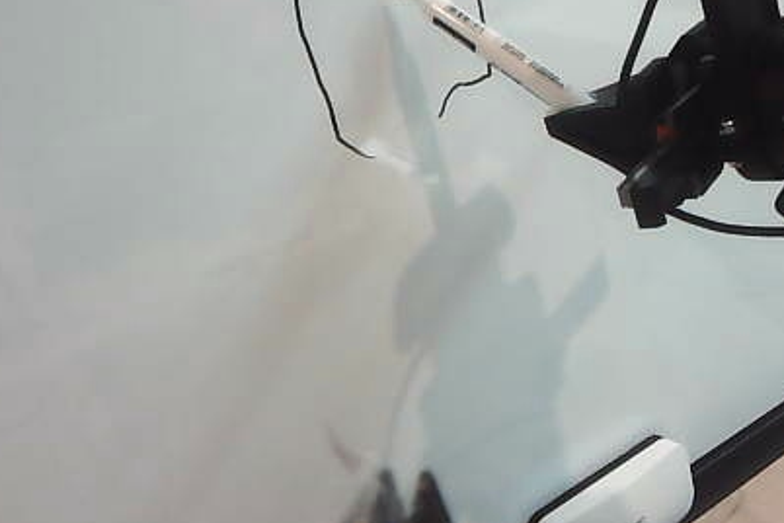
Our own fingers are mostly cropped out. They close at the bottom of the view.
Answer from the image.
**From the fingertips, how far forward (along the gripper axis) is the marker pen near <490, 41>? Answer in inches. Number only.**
14

